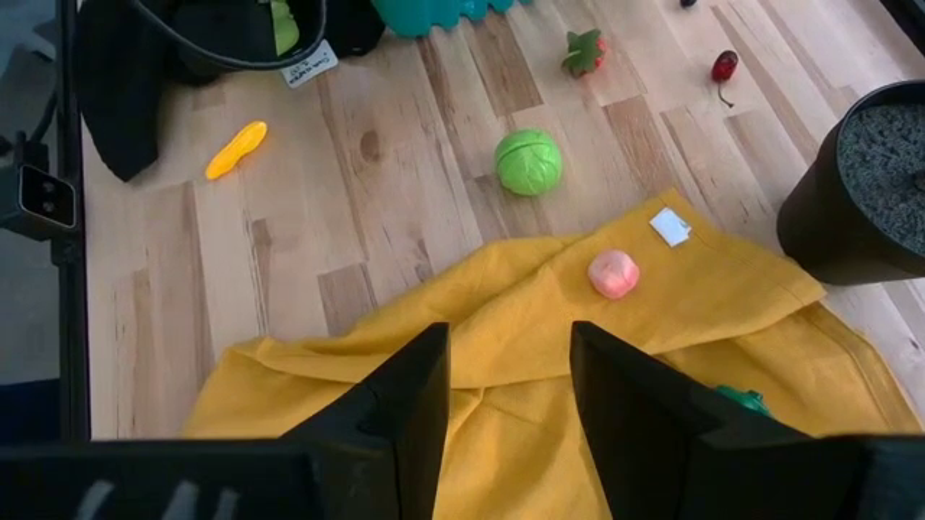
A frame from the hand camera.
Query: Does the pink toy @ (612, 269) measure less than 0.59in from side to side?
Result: no
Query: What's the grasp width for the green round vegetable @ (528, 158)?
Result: 1.9in
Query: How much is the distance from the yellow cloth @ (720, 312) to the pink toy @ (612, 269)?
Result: 3.0in
